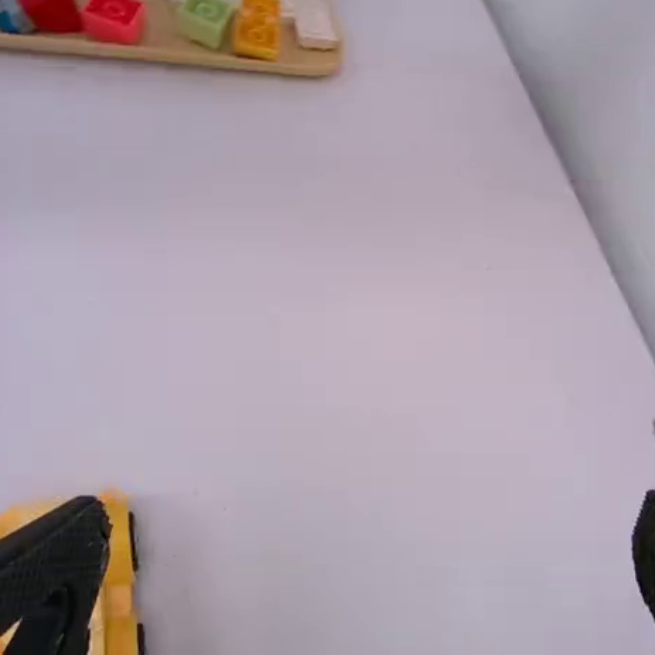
**If I draw an arrow from the light green block located at (205, 14) to the gripper, does it point right or left?**
right

**Sorting the image centre and the light green block located at (205, 14) by x descending, which comes first, the object or the centre?**
the centre

